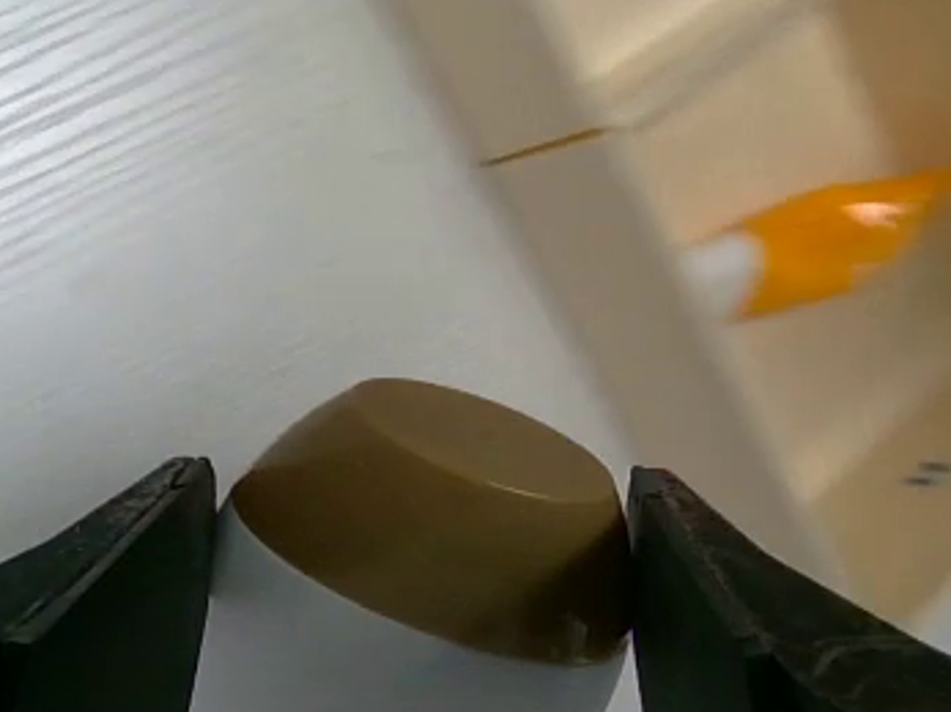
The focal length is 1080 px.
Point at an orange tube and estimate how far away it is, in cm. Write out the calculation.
Location: (826, 242)
Edge pixels: (811, 189), (846, 293)
Size in pixels = √((846 - 811)² + (293 - 189)²) = 110 px
Real size ≈ 3.6 cm
Depth = focal length · real size / size in pixels = 1080 · 3.6 / 110 = 35.3 cm
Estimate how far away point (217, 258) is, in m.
0.29
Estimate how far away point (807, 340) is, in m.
0.38
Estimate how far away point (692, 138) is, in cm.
35.1
